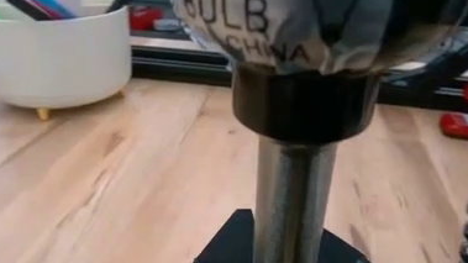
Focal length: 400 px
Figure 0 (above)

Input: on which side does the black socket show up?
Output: right
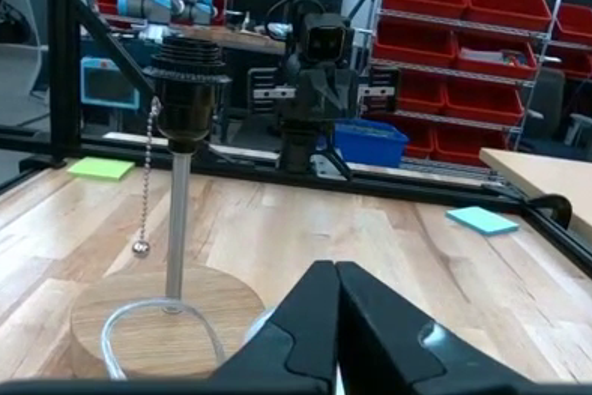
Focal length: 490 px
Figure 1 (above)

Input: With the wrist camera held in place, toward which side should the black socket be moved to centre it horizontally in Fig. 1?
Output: right
